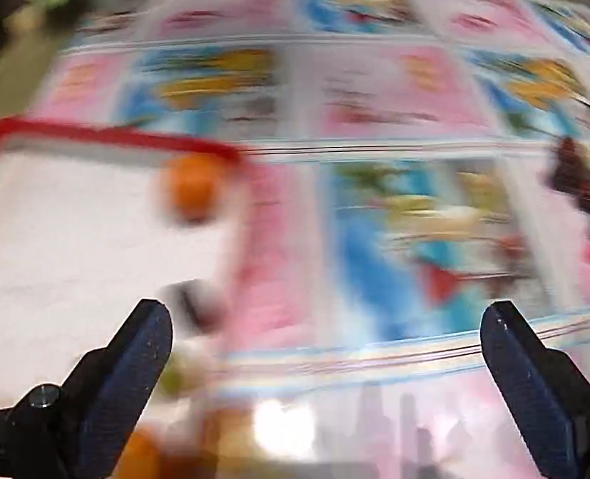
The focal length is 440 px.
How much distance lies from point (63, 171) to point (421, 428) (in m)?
0.264

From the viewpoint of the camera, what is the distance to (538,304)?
225 millimetres

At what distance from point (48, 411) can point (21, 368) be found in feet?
0.524

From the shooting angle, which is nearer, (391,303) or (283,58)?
(391,303)

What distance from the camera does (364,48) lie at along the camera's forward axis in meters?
0.361

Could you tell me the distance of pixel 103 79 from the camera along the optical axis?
33.0 cm

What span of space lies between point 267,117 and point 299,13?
0.165m

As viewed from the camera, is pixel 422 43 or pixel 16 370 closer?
pixel 16 370

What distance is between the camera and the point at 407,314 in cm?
22.4

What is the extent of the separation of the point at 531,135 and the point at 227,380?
0.919 ft

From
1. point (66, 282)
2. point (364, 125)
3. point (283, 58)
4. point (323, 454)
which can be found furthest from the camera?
point (283, 58)

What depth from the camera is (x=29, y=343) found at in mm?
201

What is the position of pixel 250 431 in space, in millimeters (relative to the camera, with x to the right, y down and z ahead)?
(-21, 90, 190)

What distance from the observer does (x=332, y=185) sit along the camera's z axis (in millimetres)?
272

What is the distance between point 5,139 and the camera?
0.263 metres

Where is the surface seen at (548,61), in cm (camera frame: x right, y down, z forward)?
(25.9, -17.7, 36.9)

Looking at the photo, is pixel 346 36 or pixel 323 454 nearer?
pixel 323 454

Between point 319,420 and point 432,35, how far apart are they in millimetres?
360

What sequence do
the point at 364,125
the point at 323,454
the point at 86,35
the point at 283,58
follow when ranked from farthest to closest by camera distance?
the point at 86,35
the point at 283,58
the point at 364,125
the point at 323,454

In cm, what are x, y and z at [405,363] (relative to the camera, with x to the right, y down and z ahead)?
(5.4, 6.3, 21.0)

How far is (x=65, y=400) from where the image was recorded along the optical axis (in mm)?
75

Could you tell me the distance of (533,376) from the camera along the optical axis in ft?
0.267

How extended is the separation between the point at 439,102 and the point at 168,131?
208 mm
